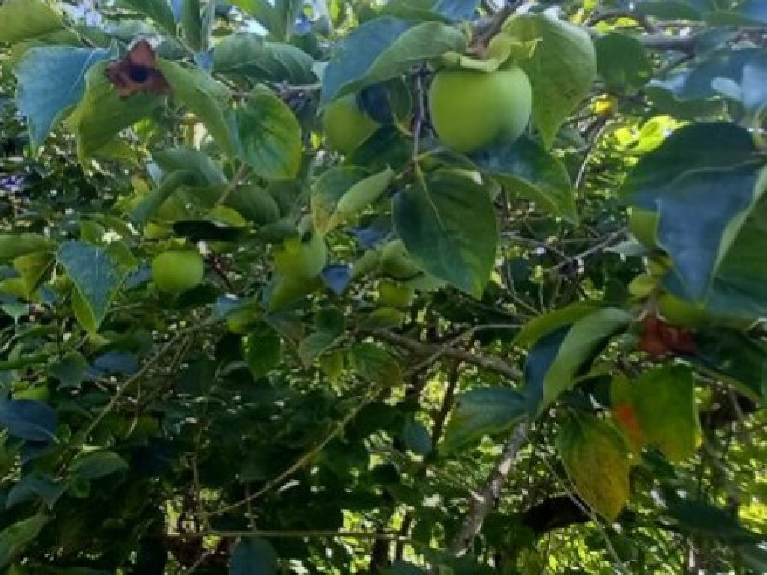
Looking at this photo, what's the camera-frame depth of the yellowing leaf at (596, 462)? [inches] ~35.8in
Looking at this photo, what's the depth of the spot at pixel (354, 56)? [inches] ~29.0in
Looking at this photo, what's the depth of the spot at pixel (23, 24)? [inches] ~33.6in
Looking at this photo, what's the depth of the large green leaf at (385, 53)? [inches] ~27.4in
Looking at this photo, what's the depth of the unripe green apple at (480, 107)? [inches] ~28.8in
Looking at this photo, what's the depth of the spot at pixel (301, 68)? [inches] ~34.4in
